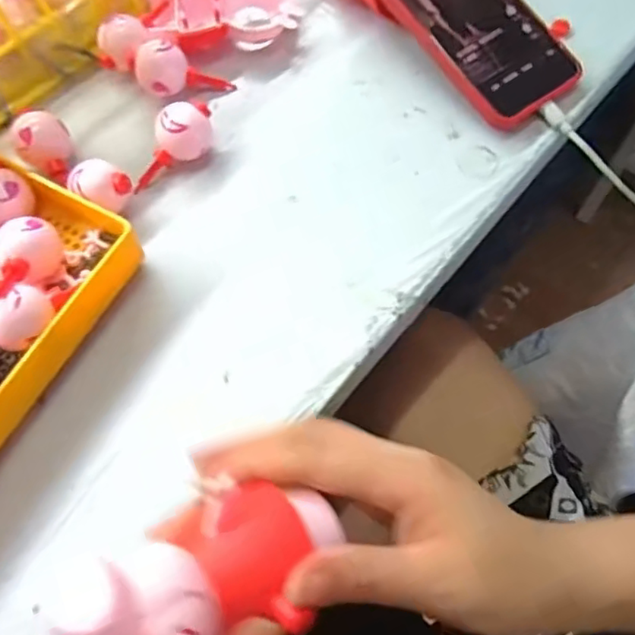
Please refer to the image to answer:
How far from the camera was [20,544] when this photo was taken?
0.31 meters

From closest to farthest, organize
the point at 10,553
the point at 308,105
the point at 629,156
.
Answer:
the point at 10,553
the point at 308,105
the point at 629,156

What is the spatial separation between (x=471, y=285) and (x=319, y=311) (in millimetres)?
613

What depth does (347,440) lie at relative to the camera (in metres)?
0.24

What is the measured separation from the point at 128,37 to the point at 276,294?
209mm

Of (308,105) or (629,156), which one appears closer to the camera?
(308,105)

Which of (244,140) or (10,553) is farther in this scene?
(244,140)

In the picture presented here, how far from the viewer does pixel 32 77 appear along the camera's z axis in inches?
16.23

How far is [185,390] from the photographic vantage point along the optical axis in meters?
0.34

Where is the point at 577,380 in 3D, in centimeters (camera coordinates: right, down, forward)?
(22.2, 5.4, 51.5)

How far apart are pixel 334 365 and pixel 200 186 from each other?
0.487ft

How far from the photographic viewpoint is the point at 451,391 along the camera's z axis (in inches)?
18.93

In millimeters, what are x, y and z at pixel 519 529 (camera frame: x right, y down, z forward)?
(79, 83, 236)

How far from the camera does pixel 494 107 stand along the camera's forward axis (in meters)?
0.37

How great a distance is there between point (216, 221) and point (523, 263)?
0.89m

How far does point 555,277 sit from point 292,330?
3.028ft

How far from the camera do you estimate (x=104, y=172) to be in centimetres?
35.5

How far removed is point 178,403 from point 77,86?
245 mm

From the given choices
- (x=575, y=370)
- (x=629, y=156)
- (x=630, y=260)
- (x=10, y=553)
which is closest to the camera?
(x=10, y=553)

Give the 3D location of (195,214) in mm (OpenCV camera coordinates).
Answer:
(-76, -64, 376)

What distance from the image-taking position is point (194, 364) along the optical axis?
13.35 inches

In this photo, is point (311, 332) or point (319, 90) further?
point (319, 90)

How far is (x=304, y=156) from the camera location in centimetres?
38.7
